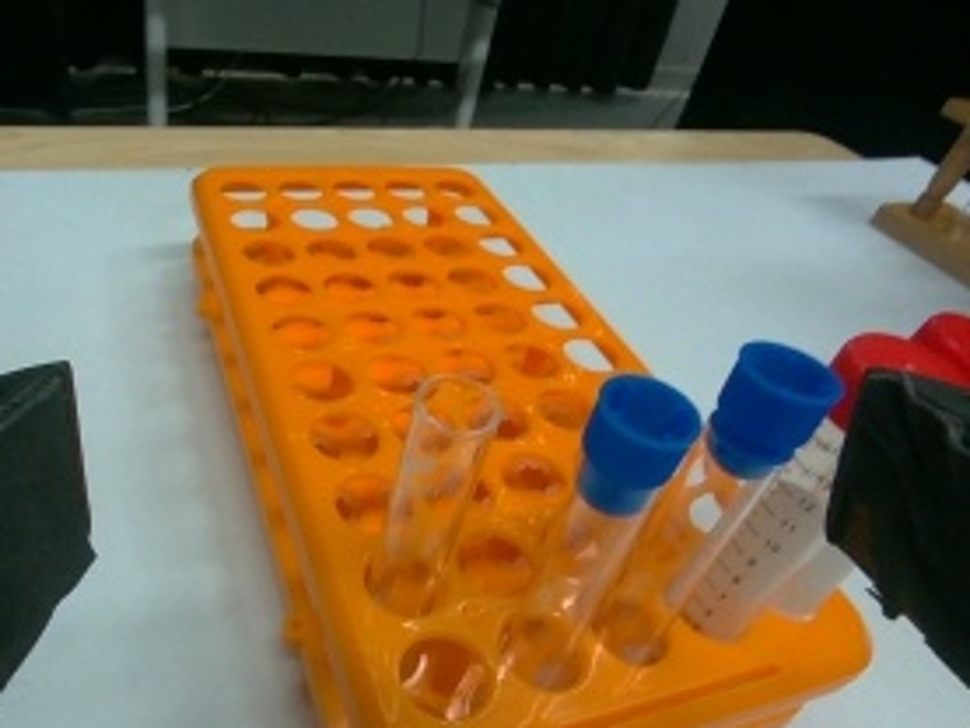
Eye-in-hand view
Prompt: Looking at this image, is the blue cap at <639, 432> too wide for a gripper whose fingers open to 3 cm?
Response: No.

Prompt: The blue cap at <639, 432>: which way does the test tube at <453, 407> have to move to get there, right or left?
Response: right

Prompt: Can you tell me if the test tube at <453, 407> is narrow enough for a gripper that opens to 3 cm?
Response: Yes.

